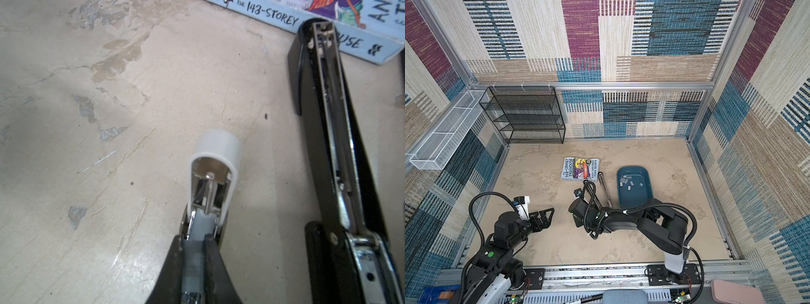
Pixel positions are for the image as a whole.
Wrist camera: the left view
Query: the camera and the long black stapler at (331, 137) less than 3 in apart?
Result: no
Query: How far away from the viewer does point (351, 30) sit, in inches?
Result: 5.3
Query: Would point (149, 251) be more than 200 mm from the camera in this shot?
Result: no
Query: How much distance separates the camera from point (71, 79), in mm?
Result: 172
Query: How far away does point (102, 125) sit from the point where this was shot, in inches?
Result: 6.1
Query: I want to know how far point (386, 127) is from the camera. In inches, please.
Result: 5.3
